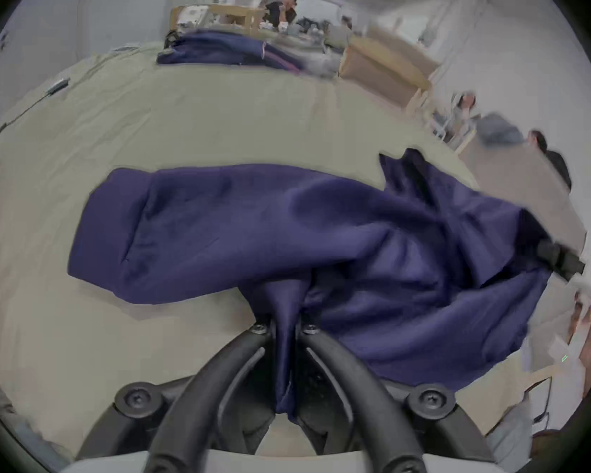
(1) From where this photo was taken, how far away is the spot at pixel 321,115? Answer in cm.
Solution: 35.2 centimeters
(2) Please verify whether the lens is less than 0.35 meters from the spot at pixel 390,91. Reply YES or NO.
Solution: NO
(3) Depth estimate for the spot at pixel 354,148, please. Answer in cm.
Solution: 32.2 centimeters
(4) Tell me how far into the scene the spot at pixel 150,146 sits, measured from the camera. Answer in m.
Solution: 0.167 meters
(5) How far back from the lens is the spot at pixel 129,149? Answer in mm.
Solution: 154 millimeters
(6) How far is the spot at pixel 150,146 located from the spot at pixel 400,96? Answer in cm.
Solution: 126.6 centimeters
